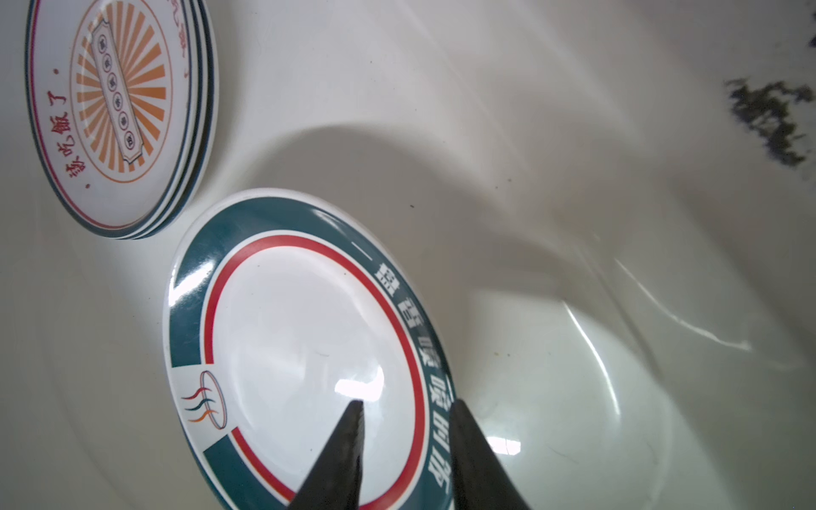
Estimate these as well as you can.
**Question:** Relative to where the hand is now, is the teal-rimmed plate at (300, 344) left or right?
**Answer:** left

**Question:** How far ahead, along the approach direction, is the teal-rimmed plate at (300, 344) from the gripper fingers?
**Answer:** 2.2 inches

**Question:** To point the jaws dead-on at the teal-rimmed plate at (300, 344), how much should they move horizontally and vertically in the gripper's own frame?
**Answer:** 2.2 inches to the left, 1.0 inches down

